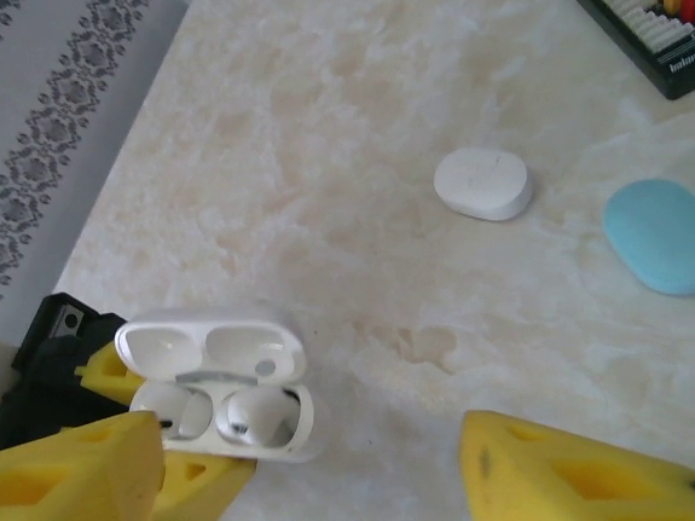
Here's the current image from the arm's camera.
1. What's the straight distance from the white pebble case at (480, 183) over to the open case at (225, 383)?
Around 21.6 centimeters, point to point.
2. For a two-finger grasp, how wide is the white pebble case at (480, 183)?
My estimate is 5.9 centimeters.
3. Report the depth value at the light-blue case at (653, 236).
22.8 centimeters.
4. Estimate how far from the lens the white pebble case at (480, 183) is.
29.0 centimeters.
